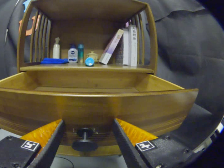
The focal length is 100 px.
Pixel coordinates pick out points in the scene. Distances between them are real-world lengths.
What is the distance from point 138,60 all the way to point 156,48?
0.16 metres

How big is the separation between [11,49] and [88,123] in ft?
4.15

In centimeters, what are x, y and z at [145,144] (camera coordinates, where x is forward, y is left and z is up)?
(7.3, -3.6, -6.5)

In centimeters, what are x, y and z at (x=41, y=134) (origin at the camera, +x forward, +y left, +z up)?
(7.8, 7.6, -6.9)

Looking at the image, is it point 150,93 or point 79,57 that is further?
point 79,57

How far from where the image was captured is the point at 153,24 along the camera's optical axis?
1.065 ft

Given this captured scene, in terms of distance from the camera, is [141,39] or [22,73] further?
[141,39]

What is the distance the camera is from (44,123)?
0.13m

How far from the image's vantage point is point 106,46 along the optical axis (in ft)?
2.10

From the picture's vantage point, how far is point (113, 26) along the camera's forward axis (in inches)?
23.96

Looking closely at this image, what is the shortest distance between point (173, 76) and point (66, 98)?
0.91m

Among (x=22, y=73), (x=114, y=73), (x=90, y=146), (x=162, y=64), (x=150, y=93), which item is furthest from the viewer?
(x=162, y=64)

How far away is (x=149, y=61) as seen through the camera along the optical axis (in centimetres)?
105.3

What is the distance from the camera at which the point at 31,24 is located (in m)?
0.62

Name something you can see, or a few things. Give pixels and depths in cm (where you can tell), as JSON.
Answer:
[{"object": "blue cloth", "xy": [54, 61], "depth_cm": 45.7}, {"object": "white spray bottle", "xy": [56, 48], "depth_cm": 51.7}, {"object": "small jar", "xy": [92, 55]}, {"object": "countertop", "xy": [119, 68], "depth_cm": 34.5}, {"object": "wooden cabinet drawer", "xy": [88, 105], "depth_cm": 13.2}, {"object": "teal bottle", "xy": [80, 52], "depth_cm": 59.0}]

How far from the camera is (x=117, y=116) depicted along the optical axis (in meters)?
0.15

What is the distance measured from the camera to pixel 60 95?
0.390ft

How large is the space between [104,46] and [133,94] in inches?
22.98
